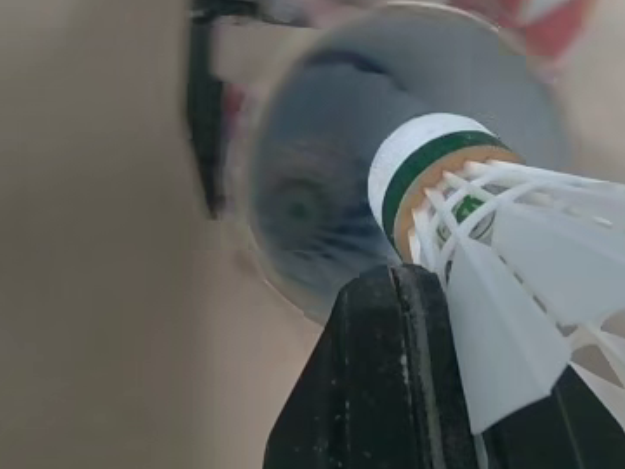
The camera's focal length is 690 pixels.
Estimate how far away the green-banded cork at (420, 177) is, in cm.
11.9
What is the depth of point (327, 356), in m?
0.07
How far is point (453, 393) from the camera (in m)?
0.07
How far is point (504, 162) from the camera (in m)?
0.10
